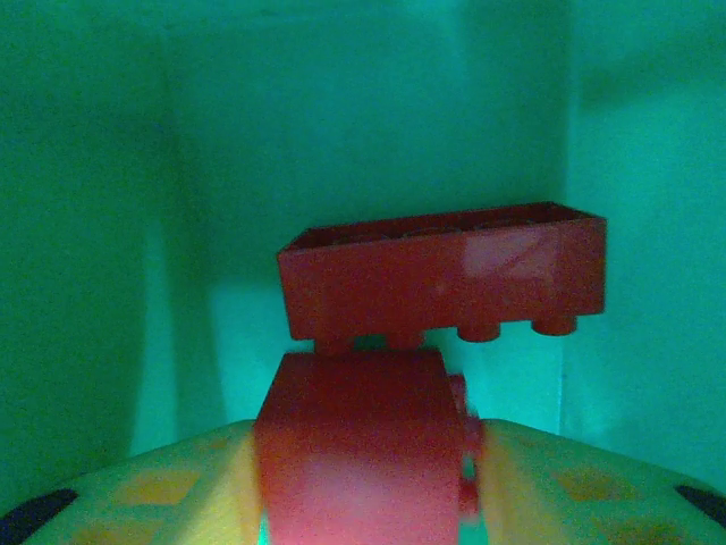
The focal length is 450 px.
Input: How long would a straight line from the red brick seen at (352, 419) to the green bin wall seen at (340, 114) be? (Unit: meters) Answer in a sentence.
Output: The estimated distance from the green bin wall seen at (340, 114) to the red brick seen at (352, 419) is 0.073 metres.
Input: What depth does the camera see the green bin wall seen at (340, 114) at? (Unit: meters) Answer in a sentence.
Output: The picture puts the green bin wall seen at (340, 114) at a depth of 0.111 metres.
Input: Estimate the real-world distance between the spot at (648, 90) and the spot at (86, 206). (Unit: meters) Answer in a sentence.
Output: A string stretched from the spot at (648, 90) to the spot at (86, 206) would measure 0.103 metres.
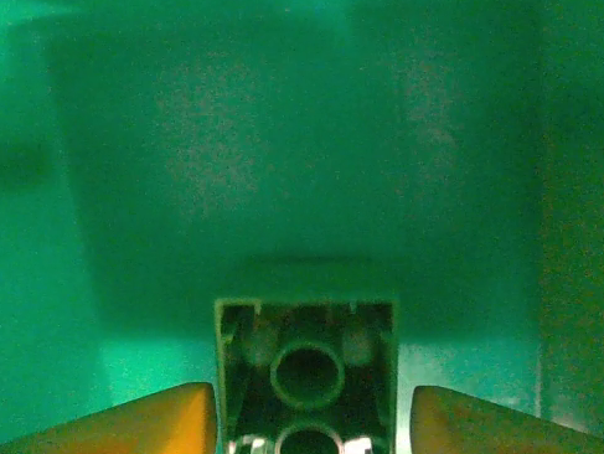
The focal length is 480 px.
Input: How long would a straight line from the spot at (298, 395) to the green lego seen at (305, 365) be? (Unit: meters) Answer in a sentence.
Output: The estimated distance from the green lego seen at (305, 365) to the spot at (298, 395) is 0.006 metres.
Input: What depth does the camera see the spot at (275, 186) at? (Unit: meters) Answer in a sentence.
Output: The picture puts the spot at (275, 186) at a depth of 0.097 metres.
Input: Estimate the real-world distance between the spot at (452, 349) and the spot at (207, 241). (Unit: meters) Answer in a sentence.
Output: A string stretched from the spot at (452, 349) to the spot at (207, 241) would measure 0.057 metres.
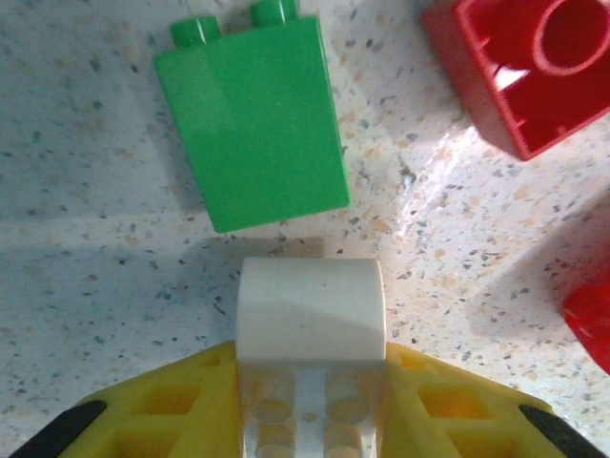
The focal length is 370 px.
Input: How long would a straight line from the red lego seen at (529, 67) to the green lego seen at (253, 118) be? (Unit: meters) Answer in a sentence.
Output: The estimated distance from the green lego seen at (253, 118) to the red lego seen at (529, 67) is 0.051 metres.
Input: What depth does the camera see the green lego seen at (253, 118) at? (Unit: meters) Answer in a sentence.
Output: The picture puts the green lego seen at (253, 118) at a depth of 0.073 metres.
Input: Estimate the real-world distance between the spot at (582, 383) and the white lego seen at (310, 320). (Unit: meters) Answer in a sentence.
Output: A string stretched from the spot at (582, 383) to the white lego seen at (310, 320) would measure 0.115 metres.
